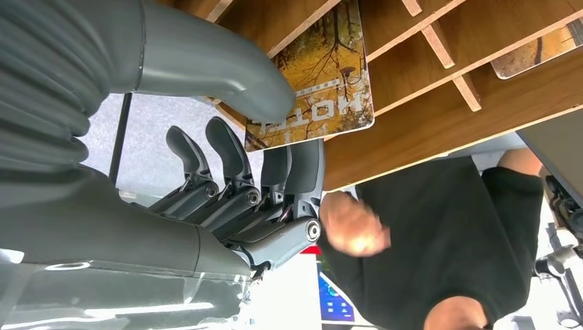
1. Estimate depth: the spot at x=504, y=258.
49.6 cm
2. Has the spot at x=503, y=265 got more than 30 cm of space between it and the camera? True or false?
True
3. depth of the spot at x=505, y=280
49.1 cm
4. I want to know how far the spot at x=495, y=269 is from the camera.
49.4 cm
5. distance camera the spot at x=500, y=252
49.8 cm
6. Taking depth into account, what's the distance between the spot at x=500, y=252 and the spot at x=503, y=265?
2.1 cm
